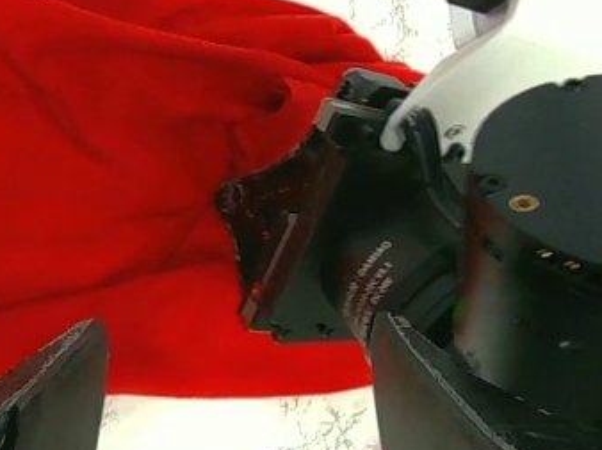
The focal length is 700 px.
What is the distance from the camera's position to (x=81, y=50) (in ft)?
0.916

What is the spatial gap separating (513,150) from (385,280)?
0.086 metres

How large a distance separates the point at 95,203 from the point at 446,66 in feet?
0.525

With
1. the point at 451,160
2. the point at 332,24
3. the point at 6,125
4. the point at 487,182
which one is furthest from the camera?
the point at 332,24

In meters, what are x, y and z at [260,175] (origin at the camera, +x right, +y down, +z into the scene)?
(-0.017, -0.020, 0.286)

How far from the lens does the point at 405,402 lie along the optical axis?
0.121 meters

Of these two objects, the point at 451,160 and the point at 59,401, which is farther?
the point at 451,160

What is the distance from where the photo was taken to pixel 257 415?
0.353 meters

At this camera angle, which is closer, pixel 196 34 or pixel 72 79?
pixel 72 79

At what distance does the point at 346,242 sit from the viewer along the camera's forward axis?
0.229 m

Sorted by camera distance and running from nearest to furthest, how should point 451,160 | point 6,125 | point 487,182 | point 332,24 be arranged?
point 487,182, point 451,160, point 6,125, point 332,24

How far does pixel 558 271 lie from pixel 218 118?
0.221 metres

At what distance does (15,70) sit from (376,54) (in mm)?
187

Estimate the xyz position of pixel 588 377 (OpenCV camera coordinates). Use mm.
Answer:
(53, 29, 133)

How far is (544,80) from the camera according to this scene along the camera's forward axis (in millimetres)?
208

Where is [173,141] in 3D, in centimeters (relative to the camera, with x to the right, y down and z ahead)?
(-5.7, -3.7, 31.0)

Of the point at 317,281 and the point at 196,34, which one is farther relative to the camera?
the point at 196,34

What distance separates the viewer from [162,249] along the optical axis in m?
0.310

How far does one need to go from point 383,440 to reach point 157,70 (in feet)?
0.683

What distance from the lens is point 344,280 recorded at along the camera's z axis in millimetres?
227

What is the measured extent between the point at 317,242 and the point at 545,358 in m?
0.104

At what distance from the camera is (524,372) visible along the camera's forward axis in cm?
14.2

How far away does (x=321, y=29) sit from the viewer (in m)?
0.351
